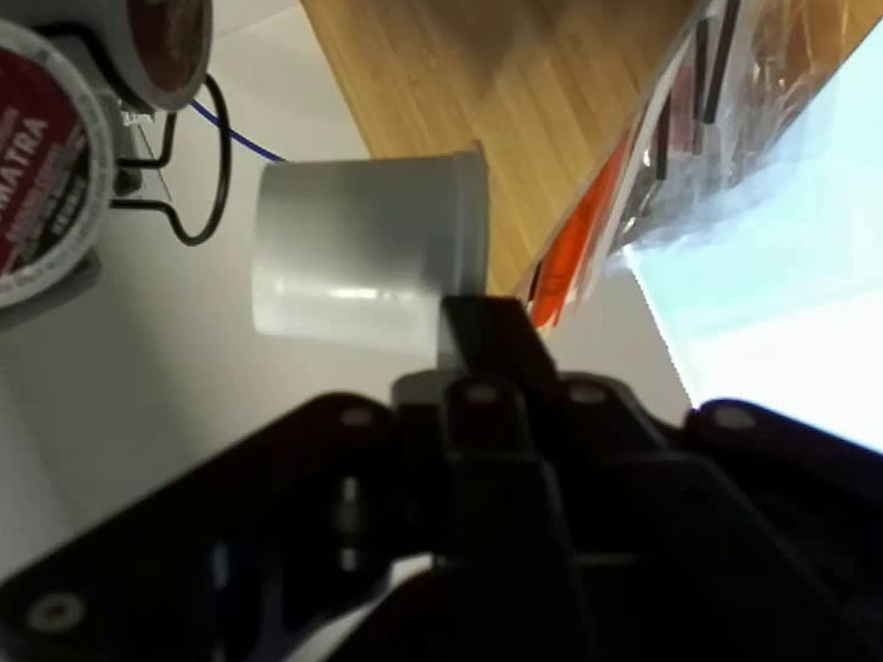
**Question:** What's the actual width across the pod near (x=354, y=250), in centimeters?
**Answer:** 4.8 cm

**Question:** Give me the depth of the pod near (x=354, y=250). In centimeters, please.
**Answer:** 17.8 cm

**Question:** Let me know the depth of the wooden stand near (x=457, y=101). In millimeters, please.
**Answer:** 291 mm

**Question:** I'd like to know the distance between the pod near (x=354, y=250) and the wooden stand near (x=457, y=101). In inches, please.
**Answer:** 5.1 in

